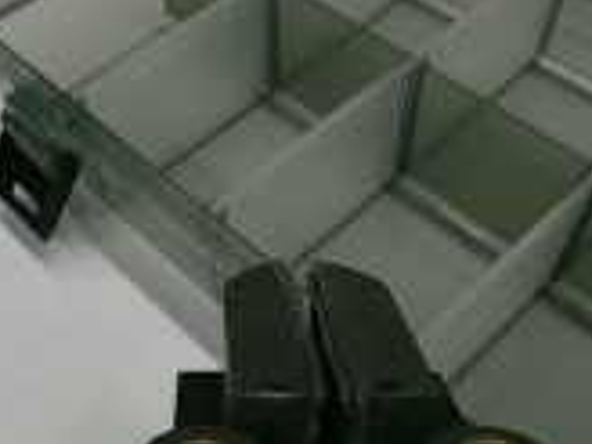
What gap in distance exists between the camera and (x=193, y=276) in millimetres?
190

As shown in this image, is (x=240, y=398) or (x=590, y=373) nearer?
(x=240, y=398)

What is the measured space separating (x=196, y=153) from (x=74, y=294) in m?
0.054

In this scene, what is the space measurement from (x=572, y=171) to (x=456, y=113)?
29 mm

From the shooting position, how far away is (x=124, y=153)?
16.8 cm

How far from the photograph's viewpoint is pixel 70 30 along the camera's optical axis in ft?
0.735

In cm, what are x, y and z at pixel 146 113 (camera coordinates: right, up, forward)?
(-3.8, 2.7, 19.8)

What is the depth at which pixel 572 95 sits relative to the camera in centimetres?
23.4

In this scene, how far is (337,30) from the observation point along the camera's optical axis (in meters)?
0.197

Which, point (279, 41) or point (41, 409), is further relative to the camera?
point (279, 41)

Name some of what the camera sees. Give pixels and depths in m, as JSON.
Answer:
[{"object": "box", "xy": [478, 138], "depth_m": 0.184}]

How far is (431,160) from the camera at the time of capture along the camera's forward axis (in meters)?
0.202

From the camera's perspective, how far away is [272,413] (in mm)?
75

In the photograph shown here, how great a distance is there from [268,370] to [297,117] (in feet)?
0.515

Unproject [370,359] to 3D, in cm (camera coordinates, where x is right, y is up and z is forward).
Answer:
(0.7, -1.4, 8.1)

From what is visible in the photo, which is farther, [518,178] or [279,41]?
[279,41]

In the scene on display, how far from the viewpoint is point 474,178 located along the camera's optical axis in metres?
0.194

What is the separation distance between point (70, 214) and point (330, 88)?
0.078m
